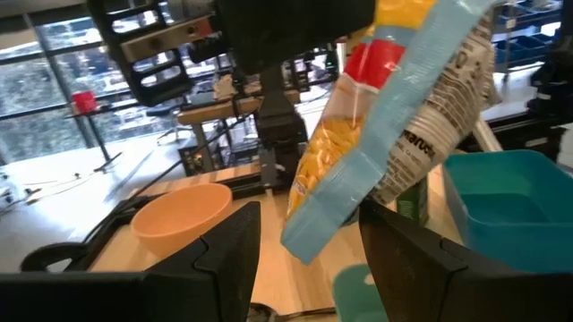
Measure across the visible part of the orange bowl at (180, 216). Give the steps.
True size ≈ 14.7 cm
Opposite edges: (141, 241), (225, 186)
Size in pixels = √((225 - 141)² + (241 - 186)²) = 100 px
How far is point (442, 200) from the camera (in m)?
0.453
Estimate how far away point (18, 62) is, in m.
3.933
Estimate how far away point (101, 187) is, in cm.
346.3
